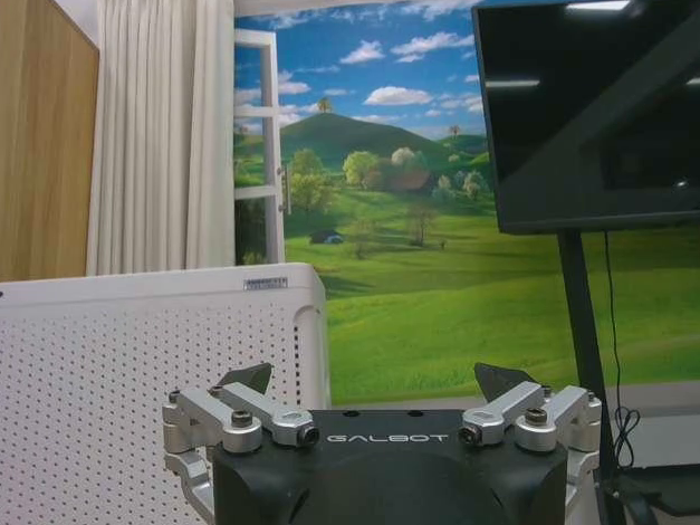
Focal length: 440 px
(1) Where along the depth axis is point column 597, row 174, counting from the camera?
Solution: 97.2 cm
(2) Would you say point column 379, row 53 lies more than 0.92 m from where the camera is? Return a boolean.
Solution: true
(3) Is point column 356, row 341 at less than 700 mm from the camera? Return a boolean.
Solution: false
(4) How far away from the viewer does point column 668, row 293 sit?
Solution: 116.0 cm
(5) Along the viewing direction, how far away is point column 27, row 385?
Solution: 68.4 cm
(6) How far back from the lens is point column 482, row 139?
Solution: 126.5 cm
